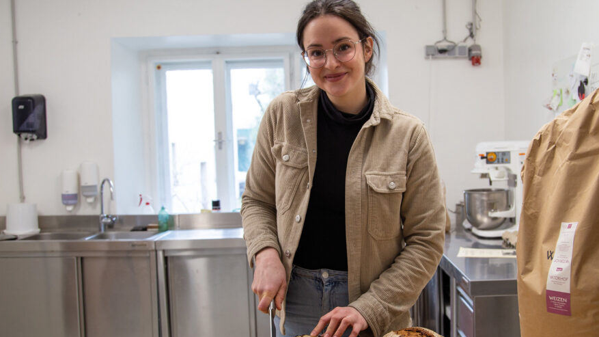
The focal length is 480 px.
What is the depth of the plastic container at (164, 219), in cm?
331.4
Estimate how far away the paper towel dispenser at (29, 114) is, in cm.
315.2
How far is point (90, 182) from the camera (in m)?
3.22
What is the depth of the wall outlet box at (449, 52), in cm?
317.4
